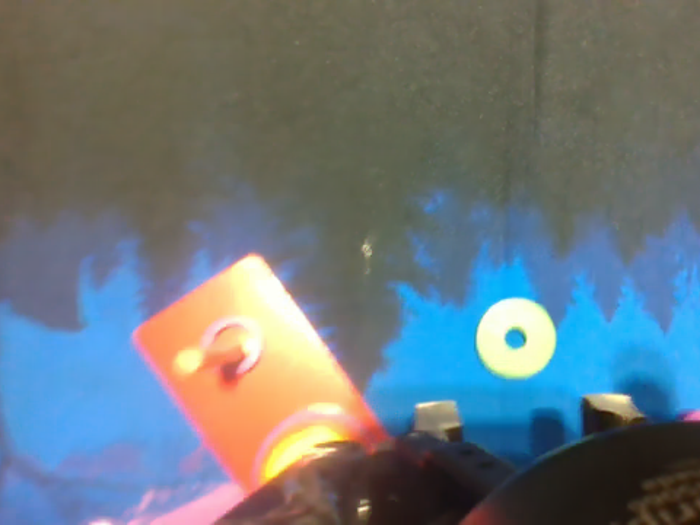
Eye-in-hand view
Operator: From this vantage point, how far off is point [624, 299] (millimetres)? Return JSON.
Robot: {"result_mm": 278}
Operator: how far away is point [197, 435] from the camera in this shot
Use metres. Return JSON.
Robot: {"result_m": 0.279}
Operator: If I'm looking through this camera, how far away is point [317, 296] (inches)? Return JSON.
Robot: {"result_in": 11.1}
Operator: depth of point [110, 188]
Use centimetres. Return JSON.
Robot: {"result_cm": 28.9}
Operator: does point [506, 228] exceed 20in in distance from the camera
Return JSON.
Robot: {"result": false}
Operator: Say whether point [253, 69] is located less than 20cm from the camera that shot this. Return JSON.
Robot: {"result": false}
